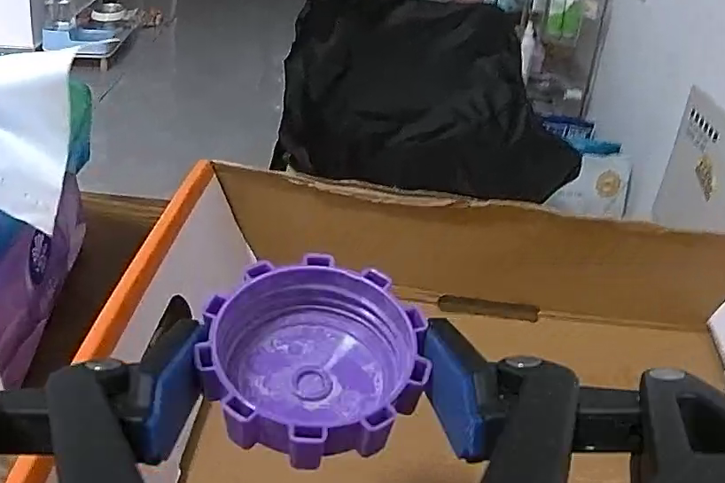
What sign is the cardboard box seen at [496, 242]'s horizontal offset from centre if rightward counts as positive, negative or positive? Answer: positive
If the two vertical halves of the frame changed places, would the part of the cardboard box seen at [496, 242] be found to the right of the centre line? Answer: no
